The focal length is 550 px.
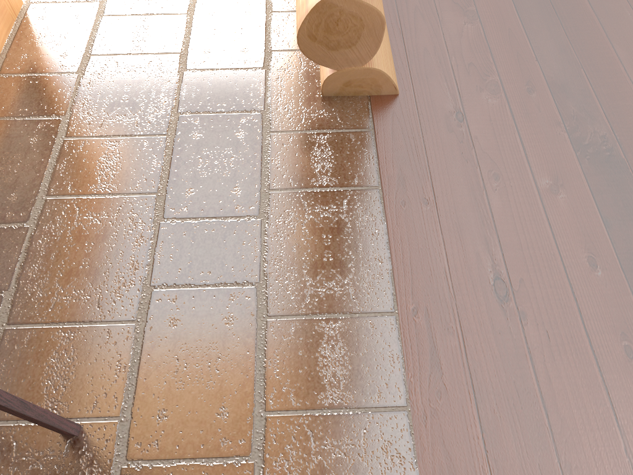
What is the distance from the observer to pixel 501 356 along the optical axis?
5.44 feet

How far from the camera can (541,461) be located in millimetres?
1487

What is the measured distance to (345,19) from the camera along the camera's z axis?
6.62 feet

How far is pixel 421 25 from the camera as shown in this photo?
2595 mm

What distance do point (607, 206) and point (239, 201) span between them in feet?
4.37

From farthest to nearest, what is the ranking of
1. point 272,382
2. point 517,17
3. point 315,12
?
point 517,17
point 315,12
point 272,382

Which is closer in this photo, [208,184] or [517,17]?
[208,184]

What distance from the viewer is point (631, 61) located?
8.01 ft

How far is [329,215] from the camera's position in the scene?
1961 millimetres

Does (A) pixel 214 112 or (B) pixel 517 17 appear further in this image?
(B) pixel 517 17

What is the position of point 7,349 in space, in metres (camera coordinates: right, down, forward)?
(-0.95, 0.34, 1.67)

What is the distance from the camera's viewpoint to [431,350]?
1668 millimetres

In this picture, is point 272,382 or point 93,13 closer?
point 272,382

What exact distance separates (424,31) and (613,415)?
1.81m

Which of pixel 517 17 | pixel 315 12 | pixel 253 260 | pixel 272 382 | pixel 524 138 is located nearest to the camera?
pixel 272 382

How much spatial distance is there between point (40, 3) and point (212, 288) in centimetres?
191

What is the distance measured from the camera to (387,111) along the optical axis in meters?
2.26

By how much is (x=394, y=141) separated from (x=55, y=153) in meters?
1.33

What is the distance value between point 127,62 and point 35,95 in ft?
1.34

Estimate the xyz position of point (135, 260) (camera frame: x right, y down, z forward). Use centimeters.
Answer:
(-61, 8, 186)

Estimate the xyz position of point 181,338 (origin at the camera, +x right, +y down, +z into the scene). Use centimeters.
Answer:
(-42, 31, 169)

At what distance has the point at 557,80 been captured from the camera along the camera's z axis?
2.37m

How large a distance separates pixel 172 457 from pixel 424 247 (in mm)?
1025
